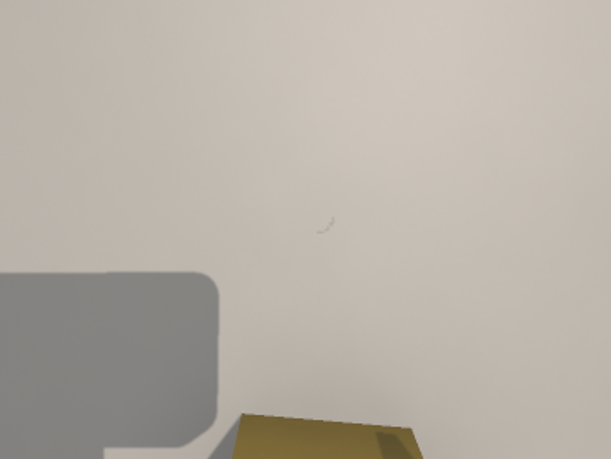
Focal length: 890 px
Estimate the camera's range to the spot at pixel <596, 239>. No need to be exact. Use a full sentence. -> The distance between the lens and the spot at pixel <596, 239> is 27 centimetres.
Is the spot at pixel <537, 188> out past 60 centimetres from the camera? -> no
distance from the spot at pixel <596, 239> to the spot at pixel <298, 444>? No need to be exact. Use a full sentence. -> A string stretched from the spot at pixel <596, 239> to the spot at pixel <298, 444> would measure 11 centimetres.
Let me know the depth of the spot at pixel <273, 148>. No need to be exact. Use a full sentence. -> Relative to the camera, the spot at pixel <273, 148> sits at a depth of 27 centimetres.
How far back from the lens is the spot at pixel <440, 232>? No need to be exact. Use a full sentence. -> Along the camera's viewing axis, the spot at pixel <440, 232> is 27 centimetres out.
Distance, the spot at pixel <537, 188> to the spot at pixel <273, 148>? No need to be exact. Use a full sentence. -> The distance of the spot at pixel <537, 188> from the spot at pixel <273, 148> is about 8 centimetres.
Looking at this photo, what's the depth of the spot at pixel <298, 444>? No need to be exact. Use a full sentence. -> The distance between the lens and the spot at pixel <298, 444> is 25 centimetres.
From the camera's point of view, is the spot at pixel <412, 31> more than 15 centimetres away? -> yes
